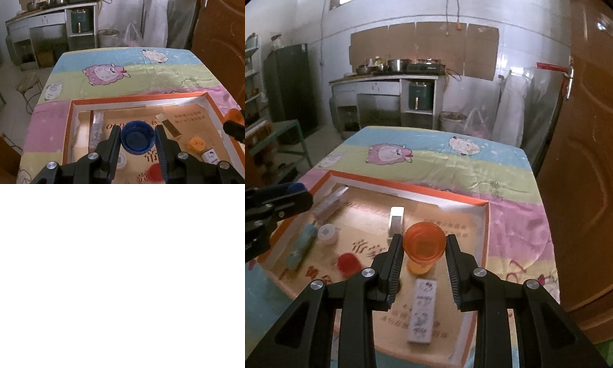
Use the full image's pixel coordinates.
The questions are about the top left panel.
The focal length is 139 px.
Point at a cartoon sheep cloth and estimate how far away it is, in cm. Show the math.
Location: (106, 73)
Endpoints: (86, 75), (127, 72)
Size in the image = sqrt((127 - 86)**2 + (75 - 72)**2) = 41 px
Physical size ~ 11.6 cm
Depth = focal length * physical size / size in the image = 139 * 11.6 / 41 = 39.3 cm
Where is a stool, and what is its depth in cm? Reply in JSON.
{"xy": [28, 82], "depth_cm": 89.4}
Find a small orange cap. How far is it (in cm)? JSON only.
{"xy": [196, 143], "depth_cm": 21.7}
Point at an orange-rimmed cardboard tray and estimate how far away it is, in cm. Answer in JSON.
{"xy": [117, 100], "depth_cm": 26.9}
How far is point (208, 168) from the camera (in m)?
0.063
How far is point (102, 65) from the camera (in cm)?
41.3
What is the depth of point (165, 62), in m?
0.460
